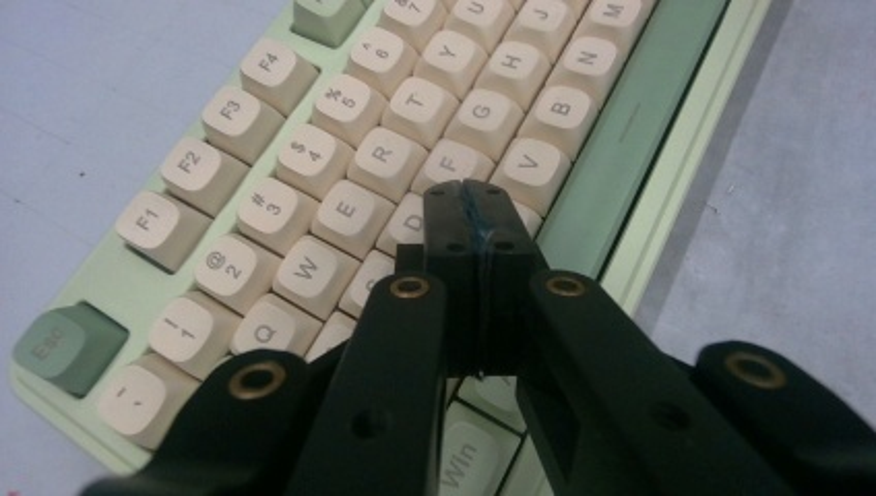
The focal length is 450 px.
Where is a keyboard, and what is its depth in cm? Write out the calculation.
Pixel: (341, 156)
Edges: (71, 281), (738, 67)
Size in pixels = sqrt((738 - 71)^2 + (281 - 67)^2) = 700 px
Actual size: about 20.2 cm
Distance = focal length * actual size / size in pixels = 450 * 20.2 / 700 = 13.0 cm
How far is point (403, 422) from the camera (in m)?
0.052
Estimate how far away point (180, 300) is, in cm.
11.3
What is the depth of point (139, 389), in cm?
10.7
